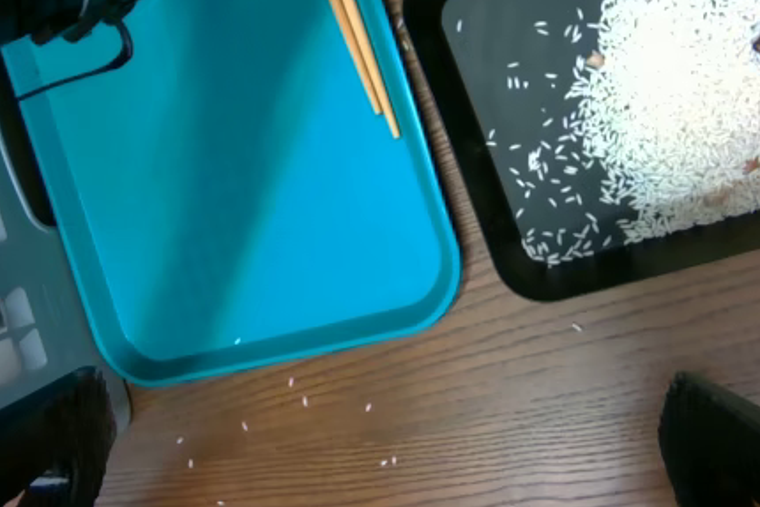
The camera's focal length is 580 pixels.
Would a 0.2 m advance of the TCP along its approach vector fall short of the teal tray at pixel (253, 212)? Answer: Yes.
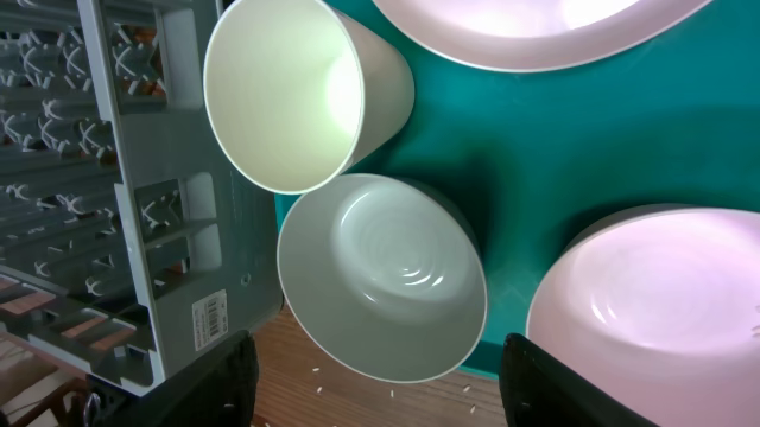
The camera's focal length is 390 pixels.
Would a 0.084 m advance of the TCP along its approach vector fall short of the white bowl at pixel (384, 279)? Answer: Yes.
